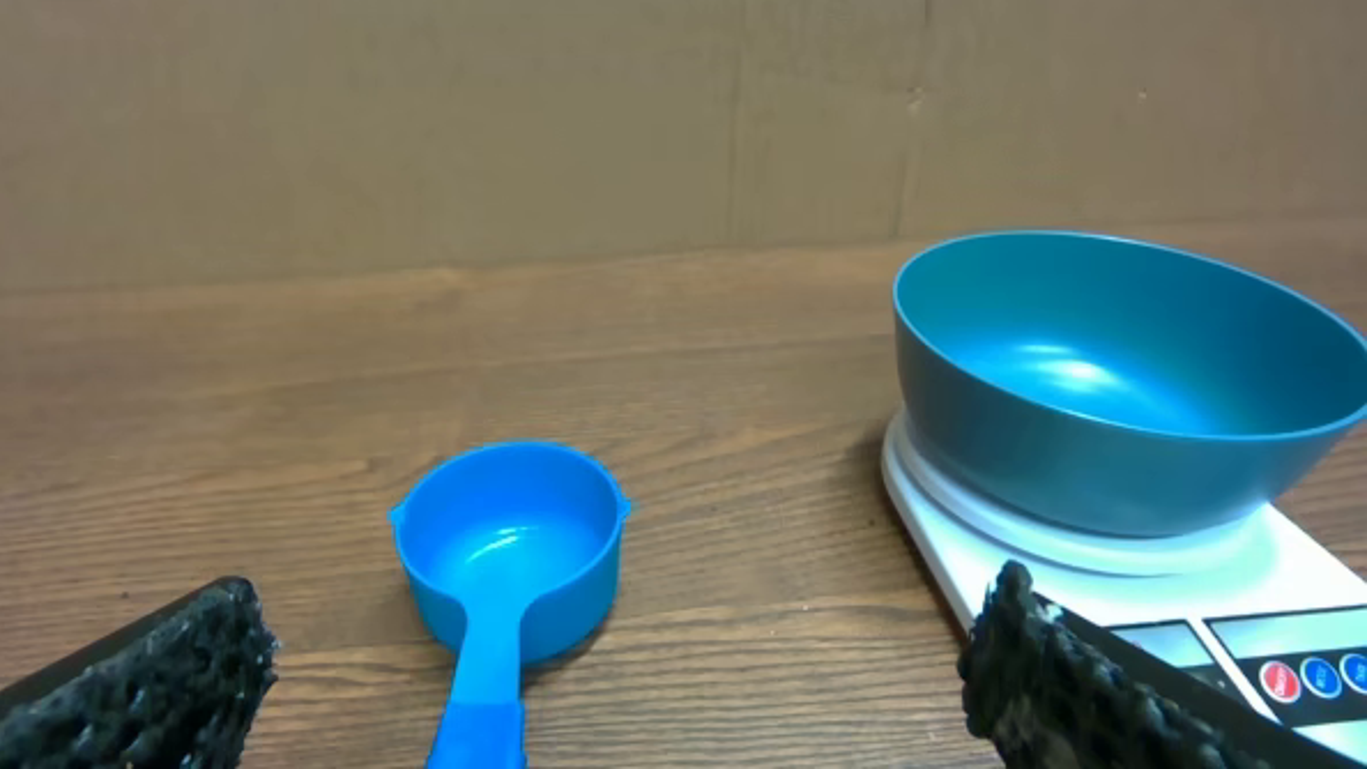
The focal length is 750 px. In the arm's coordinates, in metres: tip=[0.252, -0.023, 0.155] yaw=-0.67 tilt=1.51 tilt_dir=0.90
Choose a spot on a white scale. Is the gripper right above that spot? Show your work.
White scale: at (1232, 597)
Where the gripper would land: below the image
Error right in the image ≈ 0.226 m
Error up in the image ≈ 0.132 m
Image right, in the arm's axes = (cos(yaw), sin(yaw)) = (cos(-0.67), sin(-0.67)) = (0.784, -0.621)
Image up, in the arm's axes = (-sin(yaw), cos(yaw)) = (0.621, 0.784)
Move = error right · image right + error up · image up = 0.226 · (0.784, -0.621) + 0.132 · (0.621, 0.784) = (0.259, -0.037) m
Goal = tip + move = (0.252, -0.023) + (0.259, -0.037) = (0.511, -0.060) m
Length of the move = √(0.259² + (-0.037)²) = 0.262 m
Lined up (within 0.02 m)? 0.262 ≥ 0.02, so no
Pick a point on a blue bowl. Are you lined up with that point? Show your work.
Blue bowl: at (1133, 387)
Where the gripper would land: below the image
Error right in the image ≈ 0.239 m
Error up in the image ≈ 0.236 m
Image right, in the arm's axes = (cos(yaw), sin(yaw)) = (cos(-0.67), sin(-0.67)) = (0.784, -0.621)
Image up, in the arm's axes = (-sin(yaw), cos(yaw)) = (0.621, 0.784)
Move = error right · image right + error up · image up = 0.239 · (0.784, -0.621) + 0.236 · (0.621, 0.784) = (0.334, 0.037) m
Goal = tip + move = (0.252, -0.023) + (0.334, 0.037) = (0.586, 0.014) m
Length of the move = √(0.334² + 0.037²) = 0.336 m
Lined up (within 0.02 m)? 0.336 ≥ 0.02, so no
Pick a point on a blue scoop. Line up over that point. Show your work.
Blue scoop: at (509, 516)
Where the gripper would land: below the image
Error right in the image ≈ -0.055 m
Error up in the image ≈ 0.185 m
Image right, in the arm's axes = (cos(yaw), sin(yaw)) = (cos(-0.67), sin(-0.67)) = (0.784, -0.621)
Image up, in the arm's axes = (-sin(yaw), cos(yaw)) = (0.621, 0.784)
Move = error right · image right + error up · image up = -0.055 · (0.784, -0.621) + 0.185 · (0.621, 0.784) = (0.072, 0.179) m
Goal = tip + move = (0.252, -0.023) + (0.072, 0.179) = (0.324, 0.156) m
Length of the move = √(0.072² + 0.179²) = 0.193 m
Lined up before moving (within 0.02 m)? 0.193 ≥ 0.02, so no
